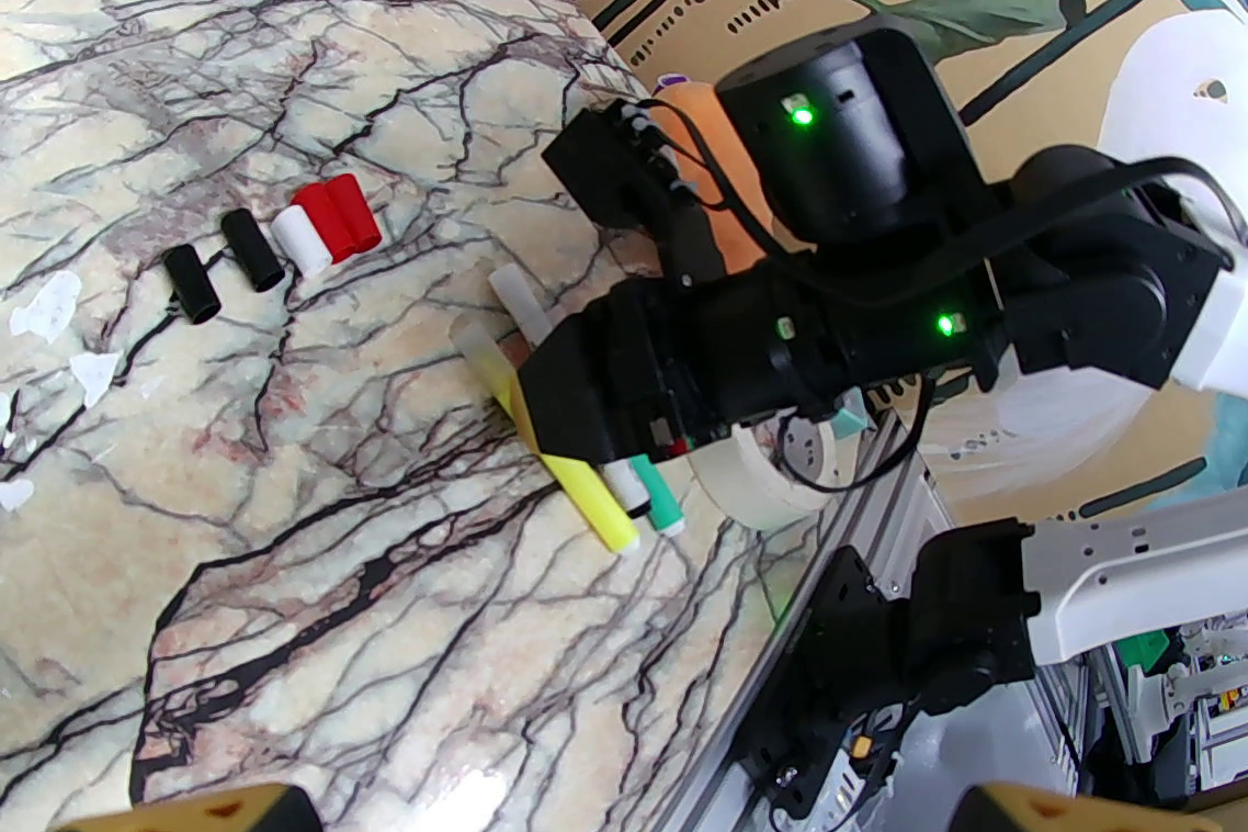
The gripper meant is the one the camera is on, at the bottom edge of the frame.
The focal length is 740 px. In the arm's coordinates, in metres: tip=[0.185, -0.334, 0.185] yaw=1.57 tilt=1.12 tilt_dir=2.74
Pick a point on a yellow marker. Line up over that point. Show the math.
Yellow marker: pixel (495, 370)
Where the gripper would land: (280, 806)
Gap right in the image ≈ 0.070 m
Gap up in the image ≈ 0.206 m
Image right, in the arm's axes = (cos(yaw), sin(yaw)) = (cos(1.57), sin(1.57)) = (0.001, 1.000)
Image up, in the arm's axes = (-sin(yaw), cos(yaw)) = (-1.000, 0.001)
Move = gap right × image right + gap up × image up = 0.070 × (0.001, 1.000) + 0.206 × (-1.000, 0.001) = (-0.206, 0.070) m
Target = tip + move = (0.185, -0.334) + (-0.206, 0.070) = (-0.021, -0.264) m
Length of the move = √((-0.206)² + 0.070²) = 0.218 m
Lined up already (within 0.02 m)? 0.218 ≥ 0.02, so no
